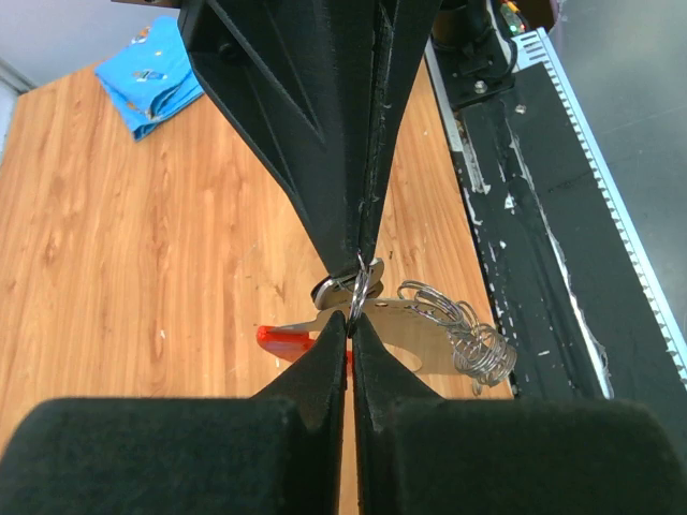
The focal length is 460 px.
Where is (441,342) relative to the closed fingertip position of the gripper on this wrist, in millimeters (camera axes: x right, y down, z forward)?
(33, 10, 16)

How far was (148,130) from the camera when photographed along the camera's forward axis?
0.669 m

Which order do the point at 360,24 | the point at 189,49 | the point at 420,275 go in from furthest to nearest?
the point at 420,275 → the point at 189,49 → the point at 360,24

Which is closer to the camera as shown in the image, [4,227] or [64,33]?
[4,227]

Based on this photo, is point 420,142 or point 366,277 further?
point 420,142

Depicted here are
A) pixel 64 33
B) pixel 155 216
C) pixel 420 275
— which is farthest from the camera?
pixel 64 33

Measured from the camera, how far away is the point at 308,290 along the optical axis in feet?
1.570

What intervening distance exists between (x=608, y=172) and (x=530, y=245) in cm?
9.8

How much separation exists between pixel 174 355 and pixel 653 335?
454mm

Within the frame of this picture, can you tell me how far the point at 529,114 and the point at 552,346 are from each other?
9.29 inches

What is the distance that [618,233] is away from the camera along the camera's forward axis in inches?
15.45

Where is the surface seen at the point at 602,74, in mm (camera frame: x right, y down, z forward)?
(260, -183, 457)

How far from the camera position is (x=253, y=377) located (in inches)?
18.22

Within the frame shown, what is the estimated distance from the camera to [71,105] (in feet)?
2.534

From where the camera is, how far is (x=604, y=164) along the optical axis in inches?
16.53

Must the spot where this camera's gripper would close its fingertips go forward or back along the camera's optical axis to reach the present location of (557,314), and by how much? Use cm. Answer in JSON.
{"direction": "forward", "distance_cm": 23.6}

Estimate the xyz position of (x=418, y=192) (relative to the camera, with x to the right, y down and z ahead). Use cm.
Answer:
(7.7, -6.7, 47.9)

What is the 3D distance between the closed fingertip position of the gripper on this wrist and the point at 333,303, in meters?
0.007

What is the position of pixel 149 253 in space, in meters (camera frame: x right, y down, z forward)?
(-0.241, -0.005, 0.579)

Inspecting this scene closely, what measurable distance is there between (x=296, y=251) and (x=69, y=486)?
47.4 cm

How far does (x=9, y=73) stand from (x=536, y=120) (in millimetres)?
911

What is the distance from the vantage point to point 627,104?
436 mm

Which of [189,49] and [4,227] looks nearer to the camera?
[189,49]

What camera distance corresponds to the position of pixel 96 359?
1.782ft

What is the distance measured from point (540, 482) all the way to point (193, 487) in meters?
0.023

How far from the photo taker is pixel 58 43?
0.812 meters

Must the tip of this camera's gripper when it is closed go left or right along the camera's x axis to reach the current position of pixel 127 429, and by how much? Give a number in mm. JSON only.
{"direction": "left", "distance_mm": 17}
